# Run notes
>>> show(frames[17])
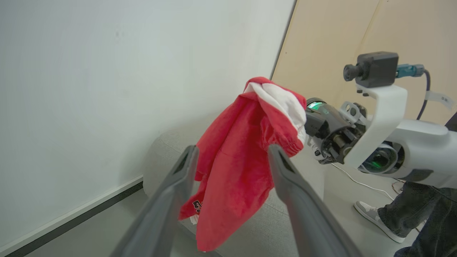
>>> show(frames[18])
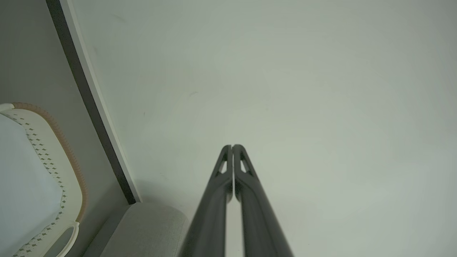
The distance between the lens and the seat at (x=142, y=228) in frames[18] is 598 millimeters.
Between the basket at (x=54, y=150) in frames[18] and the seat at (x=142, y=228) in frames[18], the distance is 383 millimeters.
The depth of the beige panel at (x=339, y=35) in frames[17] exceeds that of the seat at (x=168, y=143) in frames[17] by 746 millimeters.
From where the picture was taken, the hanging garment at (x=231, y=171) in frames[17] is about 177 millimeters away.
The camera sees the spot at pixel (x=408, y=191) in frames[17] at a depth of 743 millimeters.
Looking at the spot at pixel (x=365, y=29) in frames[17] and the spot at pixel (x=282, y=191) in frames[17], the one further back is the spot at pixel (x=365, y=29) in frames[17].
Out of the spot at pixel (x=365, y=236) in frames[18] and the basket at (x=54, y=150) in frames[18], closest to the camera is the basket at (x=54, y=150) in frames[18].
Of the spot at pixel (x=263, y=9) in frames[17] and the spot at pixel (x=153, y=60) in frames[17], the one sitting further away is the spot at pixel (x=263, y=9) in frames[17].
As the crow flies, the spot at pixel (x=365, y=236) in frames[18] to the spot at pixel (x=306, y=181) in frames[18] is 576 millimeters.
